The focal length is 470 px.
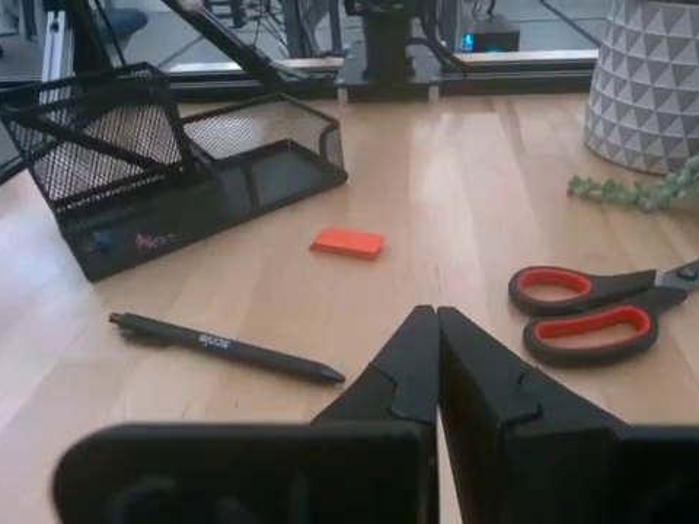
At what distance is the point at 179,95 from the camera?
0.600 metres

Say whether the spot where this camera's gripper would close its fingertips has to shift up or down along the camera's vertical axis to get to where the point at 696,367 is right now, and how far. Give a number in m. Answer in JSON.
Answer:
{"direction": "down", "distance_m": 0.034}

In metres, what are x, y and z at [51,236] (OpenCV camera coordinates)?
(-0.225, -0.019, 0.377)

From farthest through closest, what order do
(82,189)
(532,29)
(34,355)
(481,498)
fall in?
(532,29) → (82,189) → (34,355) → (481,498)

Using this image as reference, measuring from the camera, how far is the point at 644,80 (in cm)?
33.8

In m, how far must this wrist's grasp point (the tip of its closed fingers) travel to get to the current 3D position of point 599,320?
0.176

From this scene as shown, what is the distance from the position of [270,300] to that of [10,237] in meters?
0.231

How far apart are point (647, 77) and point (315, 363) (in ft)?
1.057

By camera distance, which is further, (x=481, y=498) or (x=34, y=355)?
(x=34, y=355)

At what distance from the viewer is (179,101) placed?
60.3 centimetres

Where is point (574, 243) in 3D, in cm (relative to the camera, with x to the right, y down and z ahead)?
(15.3, -1.2, 30.7)

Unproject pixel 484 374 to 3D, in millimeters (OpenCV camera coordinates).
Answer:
(21, 17, 72)

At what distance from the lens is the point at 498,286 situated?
11.09 inches

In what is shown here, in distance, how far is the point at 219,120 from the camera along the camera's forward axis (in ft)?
1.392

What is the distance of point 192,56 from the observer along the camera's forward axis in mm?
3377

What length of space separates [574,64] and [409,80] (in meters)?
0.215

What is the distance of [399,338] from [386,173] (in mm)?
339

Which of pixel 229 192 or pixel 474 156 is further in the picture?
pixel 474 156

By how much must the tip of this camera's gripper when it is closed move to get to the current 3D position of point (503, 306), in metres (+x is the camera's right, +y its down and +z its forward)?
(0.070, 0.007, 0.159)

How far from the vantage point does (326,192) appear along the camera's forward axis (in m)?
0.393

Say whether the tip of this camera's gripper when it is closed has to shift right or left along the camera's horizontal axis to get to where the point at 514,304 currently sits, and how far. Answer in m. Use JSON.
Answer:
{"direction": "right", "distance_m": 0.076}

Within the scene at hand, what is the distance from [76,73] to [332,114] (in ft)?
1.031

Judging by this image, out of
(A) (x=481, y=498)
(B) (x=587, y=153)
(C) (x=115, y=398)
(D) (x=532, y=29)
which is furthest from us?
(D) (x=532, y=29)

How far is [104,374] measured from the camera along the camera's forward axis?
10.14 inches

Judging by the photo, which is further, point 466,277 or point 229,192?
point 229,192

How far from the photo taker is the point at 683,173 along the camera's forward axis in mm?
309

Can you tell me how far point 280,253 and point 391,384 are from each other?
268mm
